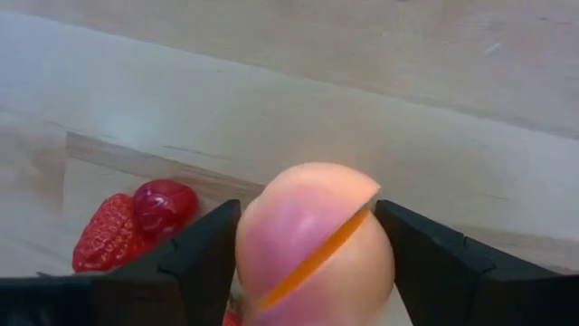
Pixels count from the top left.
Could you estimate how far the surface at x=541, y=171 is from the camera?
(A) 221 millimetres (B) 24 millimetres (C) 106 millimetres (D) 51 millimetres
C
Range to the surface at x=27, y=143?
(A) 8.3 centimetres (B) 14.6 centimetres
B
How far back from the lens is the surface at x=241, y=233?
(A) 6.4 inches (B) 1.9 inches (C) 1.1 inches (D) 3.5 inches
D
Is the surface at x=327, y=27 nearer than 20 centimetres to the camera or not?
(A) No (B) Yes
B
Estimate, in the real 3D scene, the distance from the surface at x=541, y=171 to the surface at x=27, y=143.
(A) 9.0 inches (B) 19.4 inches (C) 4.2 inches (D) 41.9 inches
A
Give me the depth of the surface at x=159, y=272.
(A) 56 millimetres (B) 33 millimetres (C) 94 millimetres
A
